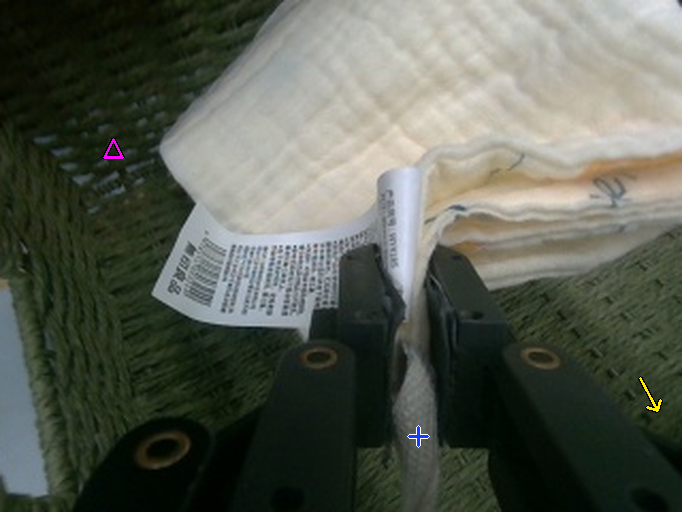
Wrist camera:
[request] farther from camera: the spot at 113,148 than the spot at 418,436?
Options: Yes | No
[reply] Yes
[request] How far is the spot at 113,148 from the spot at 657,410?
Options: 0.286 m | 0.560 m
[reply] 0.286 m
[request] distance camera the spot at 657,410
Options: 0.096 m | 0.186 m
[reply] 0.186 m
